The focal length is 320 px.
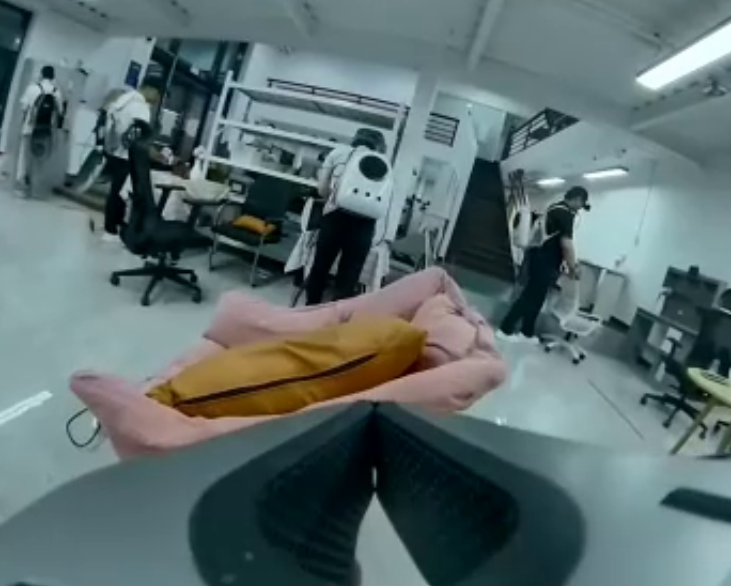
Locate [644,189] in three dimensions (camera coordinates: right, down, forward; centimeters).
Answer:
(427.9, -145.1, 387.0)

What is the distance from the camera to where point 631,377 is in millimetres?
2957

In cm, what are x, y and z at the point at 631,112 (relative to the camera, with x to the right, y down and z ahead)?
(311.6, -199.0, 275.3)

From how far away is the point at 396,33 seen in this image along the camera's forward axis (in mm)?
2880

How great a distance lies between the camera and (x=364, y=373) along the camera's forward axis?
0.50 m

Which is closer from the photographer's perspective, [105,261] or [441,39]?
[105,261]

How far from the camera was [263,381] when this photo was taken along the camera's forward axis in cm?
52.7

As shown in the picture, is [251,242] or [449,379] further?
[251,242]

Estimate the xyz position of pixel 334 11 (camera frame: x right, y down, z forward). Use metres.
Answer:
(-0.331, -2.965, 2.661)

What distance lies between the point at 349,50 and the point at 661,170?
469.5 centimetres

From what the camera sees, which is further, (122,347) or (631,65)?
(631,65)

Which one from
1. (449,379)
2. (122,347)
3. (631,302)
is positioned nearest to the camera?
(449,379)

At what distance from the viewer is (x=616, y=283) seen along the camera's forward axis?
4236mm

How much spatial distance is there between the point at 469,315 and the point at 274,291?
7.556 feet

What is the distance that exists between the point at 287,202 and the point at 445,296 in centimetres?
237.3

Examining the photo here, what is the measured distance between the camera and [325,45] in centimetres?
312.0

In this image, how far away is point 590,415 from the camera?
211.5 cm

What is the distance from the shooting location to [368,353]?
499mm

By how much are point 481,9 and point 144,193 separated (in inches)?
118.72

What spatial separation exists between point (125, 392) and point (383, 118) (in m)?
3.13

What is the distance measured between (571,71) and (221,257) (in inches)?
162.45

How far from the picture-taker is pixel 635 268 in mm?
3943

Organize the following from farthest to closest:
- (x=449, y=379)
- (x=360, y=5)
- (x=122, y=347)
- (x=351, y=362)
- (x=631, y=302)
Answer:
(x=631, y=302), (x=360, y=5), (x=122, y=347), (x=351, y=362), (x=449, y=379)
